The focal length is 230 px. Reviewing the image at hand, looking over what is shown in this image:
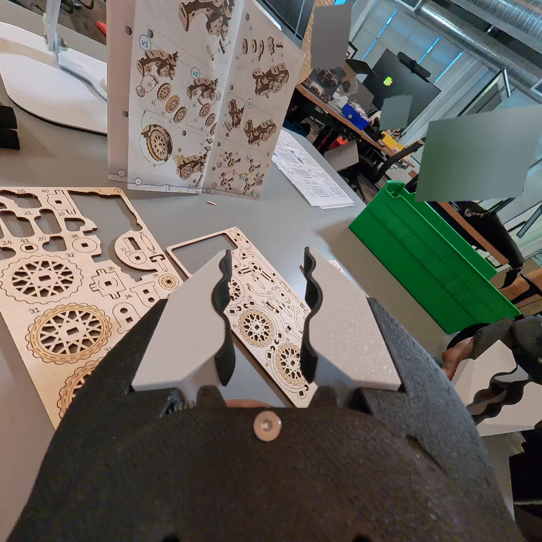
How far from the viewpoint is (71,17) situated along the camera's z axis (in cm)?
187.4

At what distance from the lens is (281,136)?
1.873ft

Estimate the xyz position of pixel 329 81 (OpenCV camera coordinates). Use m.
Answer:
(0.513, -1.660, 1.991)

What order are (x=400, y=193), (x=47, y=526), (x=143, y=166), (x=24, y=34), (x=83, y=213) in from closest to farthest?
1. (x=47, y=526)
2. (x=83, y=213)
3. (x=143, y=166)
4. (x=24, y=34)
5. (x=400, y=193)

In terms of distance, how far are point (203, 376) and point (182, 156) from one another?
0.698 feet

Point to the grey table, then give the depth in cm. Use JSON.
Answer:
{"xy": [278, 211], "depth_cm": 33.5}

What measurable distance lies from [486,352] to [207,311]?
288mm

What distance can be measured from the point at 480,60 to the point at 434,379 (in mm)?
7789

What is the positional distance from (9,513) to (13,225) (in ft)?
0.466

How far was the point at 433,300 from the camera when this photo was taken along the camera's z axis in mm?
400

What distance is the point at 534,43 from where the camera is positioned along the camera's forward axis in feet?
10.923

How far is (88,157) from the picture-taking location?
20.0cm

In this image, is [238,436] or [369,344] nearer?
[238,436]

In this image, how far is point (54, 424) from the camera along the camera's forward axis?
0.099m

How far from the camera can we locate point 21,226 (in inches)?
5.49

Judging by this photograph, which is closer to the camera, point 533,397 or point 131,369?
point 131,369

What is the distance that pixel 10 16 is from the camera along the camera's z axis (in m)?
0.256

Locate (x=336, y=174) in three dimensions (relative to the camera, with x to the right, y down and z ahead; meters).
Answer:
(0.189, -0.277, 0.656)
